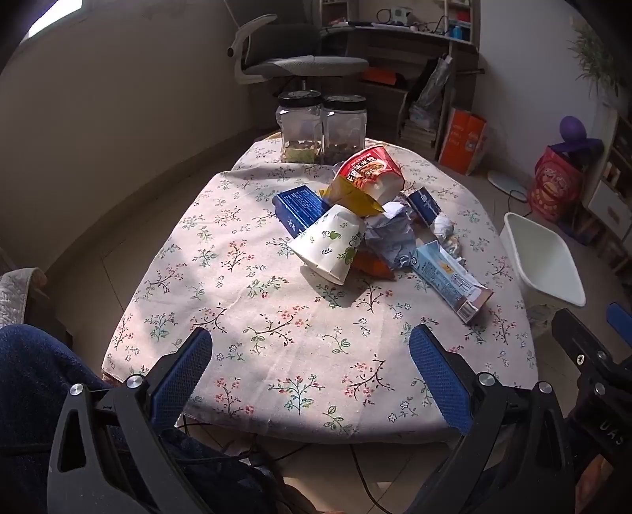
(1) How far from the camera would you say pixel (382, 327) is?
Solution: 27.3 cm
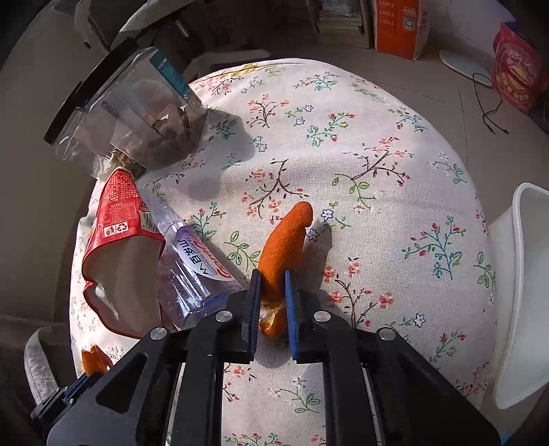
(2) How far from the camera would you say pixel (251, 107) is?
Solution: 21.8 cm
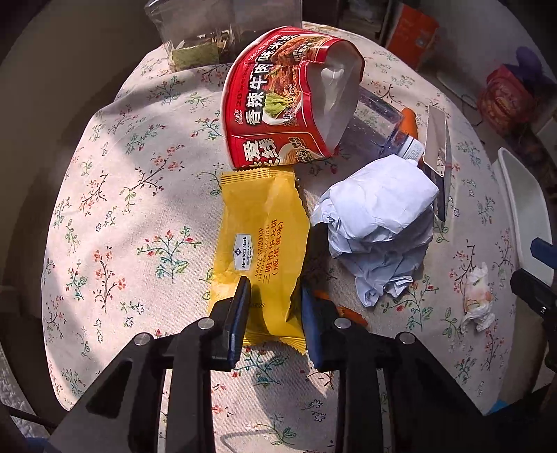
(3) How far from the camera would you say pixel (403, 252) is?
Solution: 11.2 cm
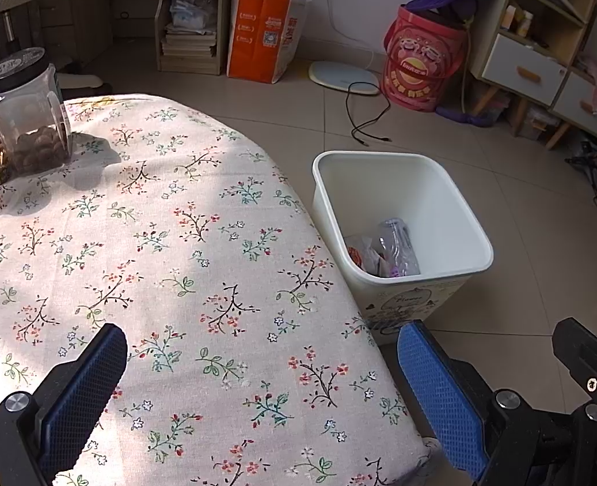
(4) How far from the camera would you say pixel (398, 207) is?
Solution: 59.8 cm
